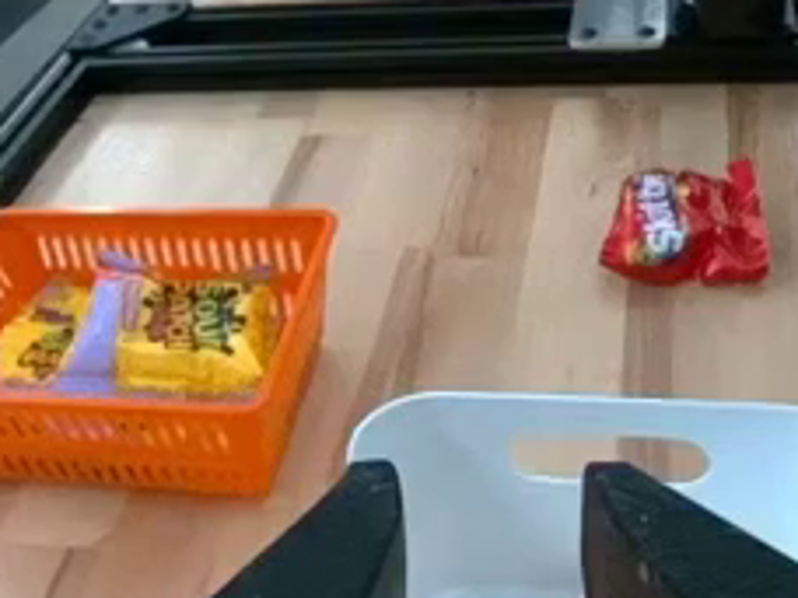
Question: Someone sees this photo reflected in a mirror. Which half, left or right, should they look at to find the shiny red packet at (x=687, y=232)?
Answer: left

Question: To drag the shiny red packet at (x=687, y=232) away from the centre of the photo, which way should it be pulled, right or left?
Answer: right

